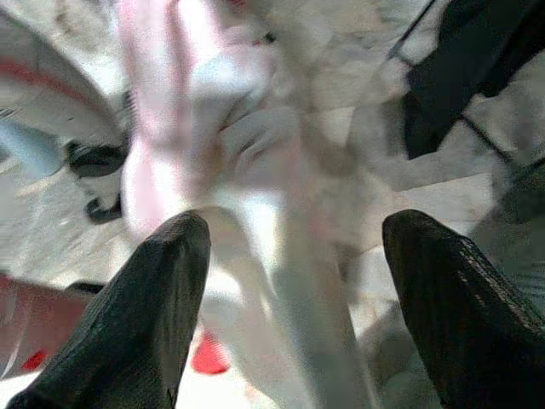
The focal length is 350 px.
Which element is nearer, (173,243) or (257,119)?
(173,243)

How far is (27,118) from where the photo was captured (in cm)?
37.1

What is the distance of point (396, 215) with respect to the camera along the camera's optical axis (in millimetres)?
99

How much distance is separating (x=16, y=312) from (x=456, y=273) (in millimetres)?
331

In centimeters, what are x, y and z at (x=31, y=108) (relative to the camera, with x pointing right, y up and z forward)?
(-25.9, 9.8, 36.2)

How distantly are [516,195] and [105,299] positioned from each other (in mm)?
1099

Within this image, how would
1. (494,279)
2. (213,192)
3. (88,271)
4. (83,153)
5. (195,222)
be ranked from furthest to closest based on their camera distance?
(88,271) → (83,153) → (213,192) → (195,222) → (494,279)

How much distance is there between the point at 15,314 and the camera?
0.276 m

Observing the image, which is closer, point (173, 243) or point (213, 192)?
point (173, 243)

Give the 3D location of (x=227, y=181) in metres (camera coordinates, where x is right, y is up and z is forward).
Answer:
(-0.016, 0.007, 0.118)

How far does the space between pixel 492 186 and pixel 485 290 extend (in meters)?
1.029

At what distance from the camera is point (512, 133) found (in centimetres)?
100.3

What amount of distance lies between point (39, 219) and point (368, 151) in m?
0.848

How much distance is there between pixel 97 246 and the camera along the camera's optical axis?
31.52 inches

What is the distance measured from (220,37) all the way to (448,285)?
9.6cm

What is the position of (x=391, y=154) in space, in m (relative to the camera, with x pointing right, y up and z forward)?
(0.316, 0.125, 0.931)

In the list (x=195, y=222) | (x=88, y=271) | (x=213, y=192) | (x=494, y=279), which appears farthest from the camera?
(x=88, y=271)

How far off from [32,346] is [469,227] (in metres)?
0.921

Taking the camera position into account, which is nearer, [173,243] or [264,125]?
[173,243]

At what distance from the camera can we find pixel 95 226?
81.4 cm

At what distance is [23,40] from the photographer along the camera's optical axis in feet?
1.119

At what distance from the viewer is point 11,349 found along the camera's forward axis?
275mm

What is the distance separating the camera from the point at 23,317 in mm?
283
